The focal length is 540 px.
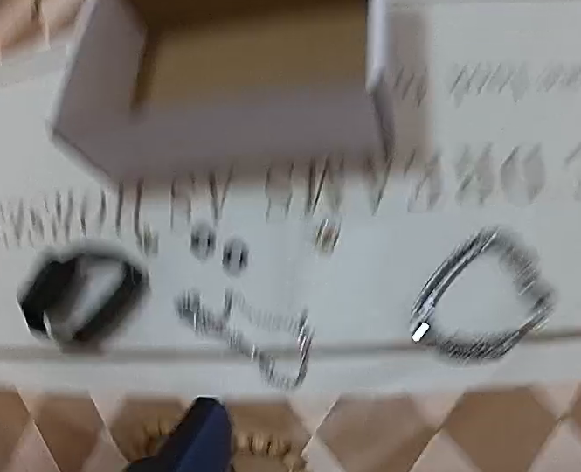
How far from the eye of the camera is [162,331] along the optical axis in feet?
0.95

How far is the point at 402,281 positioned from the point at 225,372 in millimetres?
103

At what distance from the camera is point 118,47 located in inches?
12.87

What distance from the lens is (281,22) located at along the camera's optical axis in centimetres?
34.0

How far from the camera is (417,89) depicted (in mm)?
299

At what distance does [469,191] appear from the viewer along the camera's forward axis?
0.889 ft

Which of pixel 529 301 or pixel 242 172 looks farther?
pixel 242 172

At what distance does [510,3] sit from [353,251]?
193 millimetres

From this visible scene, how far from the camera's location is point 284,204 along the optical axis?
11.64 inches

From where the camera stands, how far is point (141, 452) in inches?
10.71

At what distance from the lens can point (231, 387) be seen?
0.27 m

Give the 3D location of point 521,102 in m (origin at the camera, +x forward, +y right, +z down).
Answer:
(0.280, 0.128, -0.078)

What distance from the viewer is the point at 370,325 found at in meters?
0.26

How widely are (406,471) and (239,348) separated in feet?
0.34

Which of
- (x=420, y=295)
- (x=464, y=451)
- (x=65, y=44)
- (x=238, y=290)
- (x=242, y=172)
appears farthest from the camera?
(x=65, y=44)

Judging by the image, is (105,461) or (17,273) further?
(17,273)

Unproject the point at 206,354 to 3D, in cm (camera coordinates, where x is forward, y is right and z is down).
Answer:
(28.0, -4.6, 6.1)

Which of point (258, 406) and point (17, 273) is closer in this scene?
point (258, 406)

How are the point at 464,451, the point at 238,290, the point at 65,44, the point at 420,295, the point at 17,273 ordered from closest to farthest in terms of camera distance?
the point at 464,451, the point at 420,295, the point at 238,290, the point at 17,273, the point at 65,44

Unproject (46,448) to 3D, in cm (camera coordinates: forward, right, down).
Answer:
(28.8, -15.6, 12.4)

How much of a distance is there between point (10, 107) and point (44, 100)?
0.04m

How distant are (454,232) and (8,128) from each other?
1.136ft

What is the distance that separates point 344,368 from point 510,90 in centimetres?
18.2
